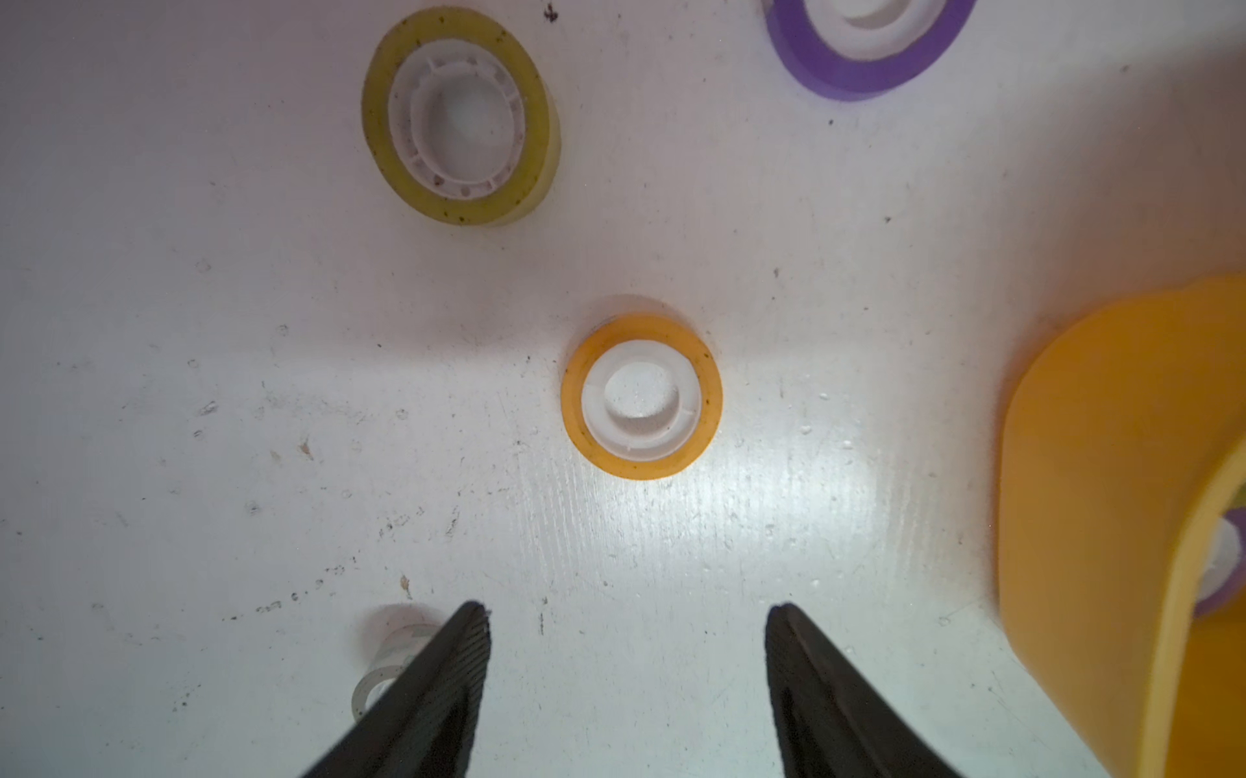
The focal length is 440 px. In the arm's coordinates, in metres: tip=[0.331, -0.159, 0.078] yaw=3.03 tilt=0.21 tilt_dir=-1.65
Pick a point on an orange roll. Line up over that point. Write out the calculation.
Orange roll: pixel (642, 398)
Going straight down, the gripper lands at: (624, 479)
Gap right in the image ≈ 0.006 m
Gap up in the image ≈ 0.029 m
Image right, in the arm's axes = (cos(yaw), sin(yaw)) = (cos(3.03), sin(3.03)) = (-0.994, 0.111)
Image up, in the arm's axes = (-sin(yaw), cos(yaw)) = (-0.111, -0.994)
Move = gap right × image right + gap up × image up = 0.006 × (-0.994, 0.111) + 0.029 × (-0.111, -0.994) = (-0.009, -0.028) m
Goal = tip + move = (0.331, -0.159) + (-0.009, -0.028) = (0.322, -0.187) m
Distance to move = √((-0.009)² + (-0.028)²) = 0.029 m
Lined up before moving (within 0.02 m)? 0.029 ≥ 0.02, so no
